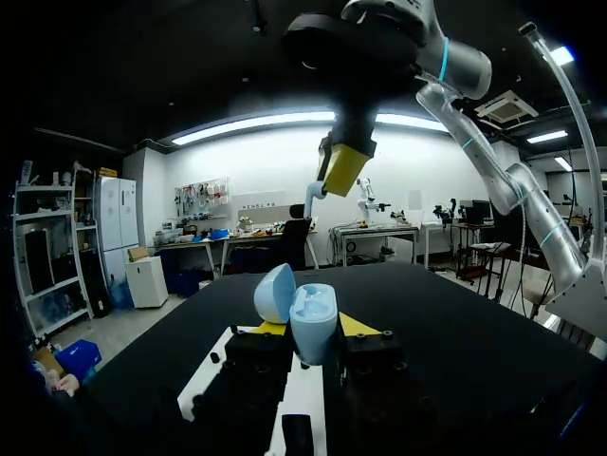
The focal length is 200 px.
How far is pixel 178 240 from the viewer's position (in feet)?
8.509

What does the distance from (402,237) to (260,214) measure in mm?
2105

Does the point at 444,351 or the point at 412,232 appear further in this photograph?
the point at 412,232

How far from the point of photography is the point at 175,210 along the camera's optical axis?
2976 millimetres

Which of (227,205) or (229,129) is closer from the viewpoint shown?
(229,129)

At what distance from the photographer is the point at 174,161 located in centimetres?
292.0

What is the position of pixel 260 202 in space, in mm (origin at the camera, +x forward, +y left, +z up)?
(3002, 888, 566)

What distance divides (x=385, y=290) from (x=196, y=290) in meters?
2.741

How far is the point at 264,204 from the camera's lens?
3.006m

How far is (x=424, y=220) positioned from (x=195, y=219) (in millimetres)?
3865

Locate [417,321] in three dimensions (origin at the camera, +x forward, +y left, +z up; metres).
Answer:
(0.290, -0.171, -0.140)

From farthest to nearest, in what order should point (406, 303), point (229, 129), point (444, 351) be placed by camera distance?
point (229, 129) → point (406, 303) → point (444, 351)

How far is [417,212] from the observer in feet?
8.407

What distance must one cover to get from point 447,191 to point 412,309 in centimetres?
366.1

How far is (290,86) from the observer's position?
236.2cm

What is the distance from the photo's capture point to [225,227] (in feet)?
9.856

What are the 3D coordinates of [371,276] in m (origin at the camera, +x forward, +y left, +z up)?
(0.563, -0.157, -0.110)

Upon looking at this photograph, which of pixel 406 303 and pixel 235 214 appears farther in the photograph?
pixel 235 214

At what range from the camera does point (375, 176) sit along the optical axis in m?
3.030

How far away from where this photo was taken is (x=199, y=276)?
248.6 centimetres

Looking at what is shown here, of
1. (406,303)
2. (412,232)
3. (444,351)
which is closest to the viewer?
(444,351)

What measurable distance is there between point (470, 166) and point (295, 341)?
4634mm

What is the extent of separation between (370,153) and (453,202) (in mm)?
3247
